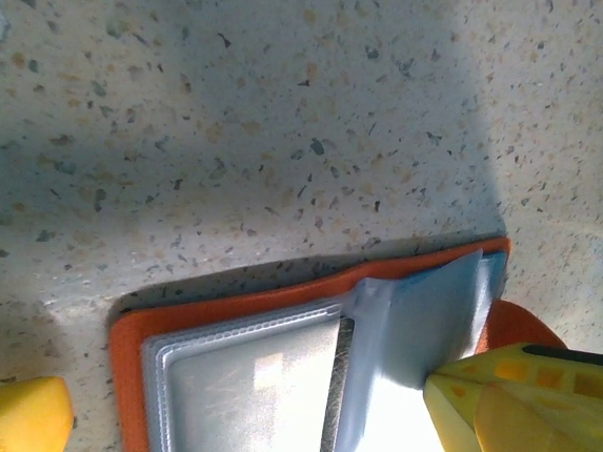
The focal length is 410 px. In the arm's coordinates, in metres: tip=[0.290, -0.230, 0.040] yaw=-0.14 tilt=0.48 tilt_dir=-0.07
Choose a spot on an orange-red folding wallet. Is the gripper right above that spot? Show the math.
Orange-red folding wallet: pixel (510, 325)
Where the gripper would land: (243, 360)
Error right in the picture ≈ 0.121 m
Error up in the picture ≈ -0.029 m, after correcting for the viewing angle (in raw pixels, the point is above the landing spot)
Picture right, in the arm's axes = (cos(yaw), sin(yaw)) = (cos(-0.14), sin(-0.14)) = (0.990, -0.140)
Picture up, in the arm's axes = (-sin(yaw), cos(yaw)) = (0.140, 0.990)
Move = error right · picture right + error up · picture up = 0.121 · (0.990, -0.140) + (-0.029) · (0.140, 0.990) = (0.116, -0.046) m
Goal = tip + move = (0.290, -0.230) + (0.116, -0.046) = (0.406, -0.276) m
Distance to move = √(0.116² + (-0.046)²) = 0.125 m
Lined up (within 0.02 m)? 0.125 ≥ 0.02, so no
